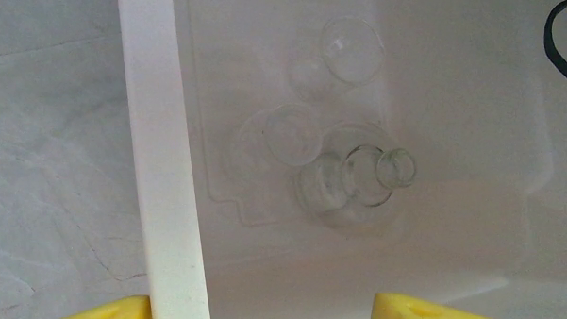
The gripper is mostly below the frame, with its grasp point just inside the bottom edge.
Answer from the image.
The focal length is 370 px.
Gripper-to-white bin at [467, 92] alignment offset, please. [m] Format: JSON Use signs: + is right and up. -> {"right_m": 0.14, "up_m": 0.01}
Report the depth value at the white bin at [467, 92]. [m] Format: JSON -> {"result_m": 0.25}
